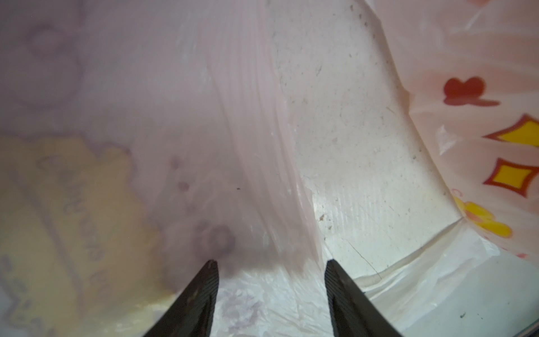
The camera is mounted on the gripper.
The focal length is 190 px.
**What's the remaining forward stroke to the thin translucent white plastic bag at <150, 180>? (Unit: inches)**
Along where the gripper points, the separation between its tips and the thin translucent white plastic bag at <150, 180> is 0.5 inches.

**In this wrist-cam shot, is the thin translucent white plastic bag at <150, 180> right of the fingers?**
nope

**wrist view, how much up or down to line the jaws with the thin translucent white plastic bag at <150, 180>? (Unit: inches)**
In the wrist view, the vertical jog that puts the tool tip in line with the thin translucent white plastic bag at <150, 180> is 1.7 inches up.

